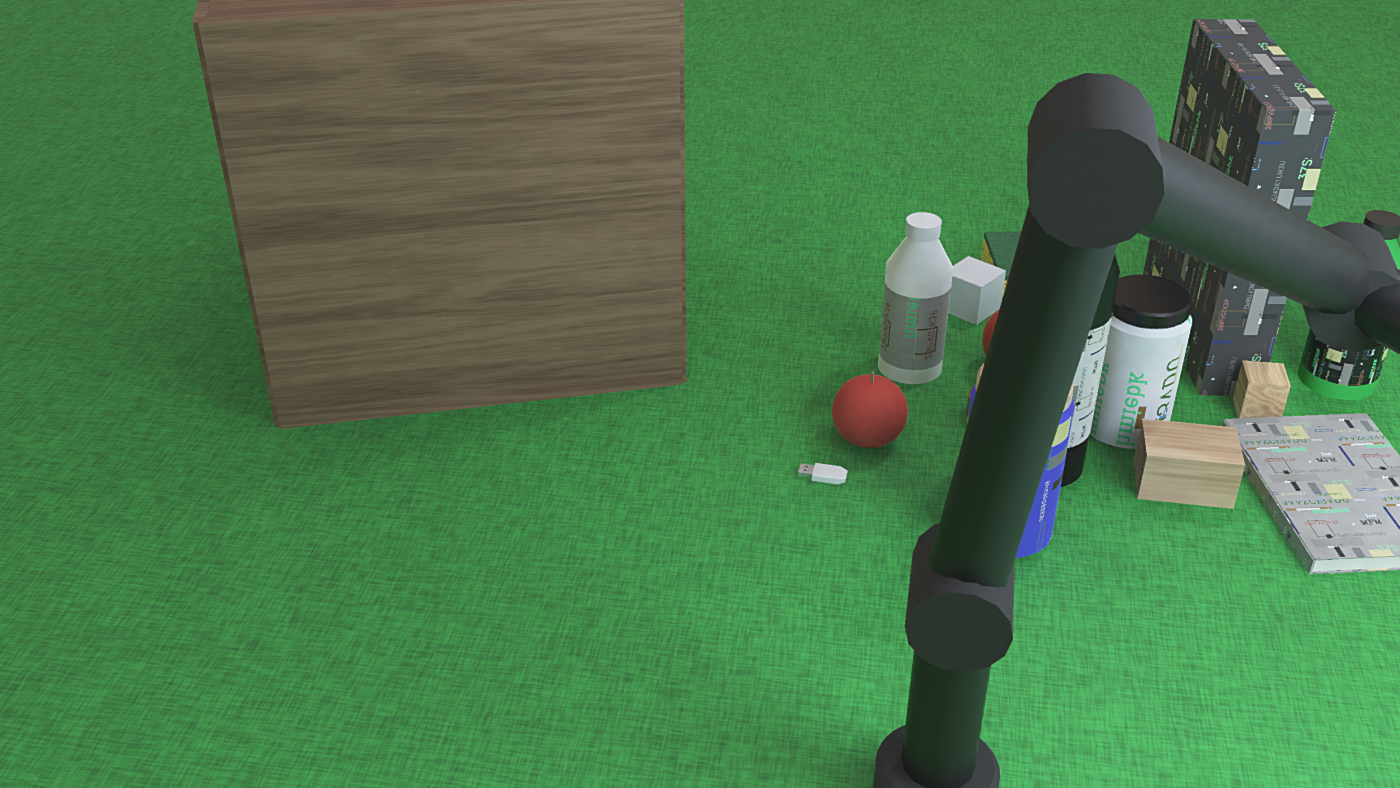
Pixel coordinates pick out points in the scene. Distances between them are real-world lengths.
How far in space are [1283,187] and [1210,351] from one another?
160 mm

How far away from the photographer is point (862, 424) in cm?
118.5

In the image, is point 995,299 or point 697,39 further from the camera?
point 697,39

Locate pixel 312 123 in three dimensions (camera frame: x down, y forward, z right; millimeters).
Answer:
(-206, 1098, -296)

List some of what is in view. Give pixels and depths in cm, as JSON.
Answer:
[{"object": "box", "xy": [1257, 146], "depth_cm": 114.8}, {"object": "book", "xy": [1327, 488], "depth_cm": 114.9}]

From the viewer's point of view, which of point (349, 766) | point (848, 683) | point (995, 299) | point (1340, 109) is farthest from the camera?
point (1340, 109)

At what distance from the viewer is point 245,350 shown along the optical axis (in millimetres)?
1347

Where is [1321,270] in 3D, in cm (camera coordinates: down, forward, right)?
(-7.0, 81.4, 35.1)

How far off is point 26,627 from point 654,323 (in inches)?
21.57

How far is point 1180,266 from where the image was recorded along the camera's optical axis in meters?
1.33

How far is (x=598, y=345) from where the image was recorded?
1.26 m

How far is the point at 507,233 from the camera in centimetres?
118.1

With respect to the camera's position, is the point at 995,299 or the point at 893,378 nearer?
the point at 893,378

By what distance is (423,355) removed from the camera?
1230 mm

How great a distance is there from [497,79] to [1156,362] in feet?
1.87

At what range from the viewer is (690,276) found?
1.46m

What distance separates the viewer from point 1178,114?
4.397 feet

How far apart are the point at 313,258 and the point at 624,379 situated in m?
0.29
